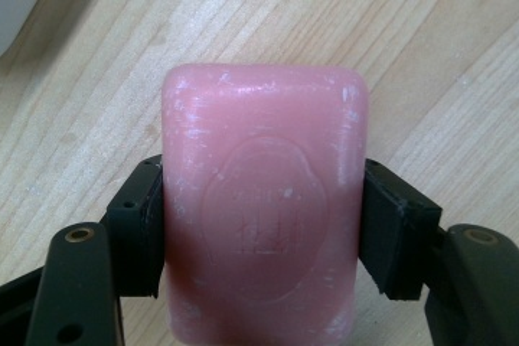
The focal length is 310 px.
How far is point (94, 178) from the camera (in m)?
0.11
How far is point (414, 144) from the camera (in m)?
0.10
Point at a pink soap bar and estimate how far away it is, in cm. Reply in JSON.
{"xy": [265, 123], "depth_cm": 6.6}
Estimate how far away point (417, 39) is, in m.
0.10
